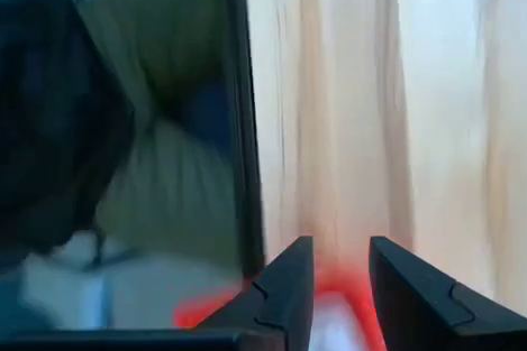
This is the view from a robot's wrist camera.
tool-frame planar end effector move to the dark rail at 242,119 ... 0.055 metres left; 0.016 metres up
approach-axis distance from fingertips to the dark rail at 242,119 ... 0.133 metres
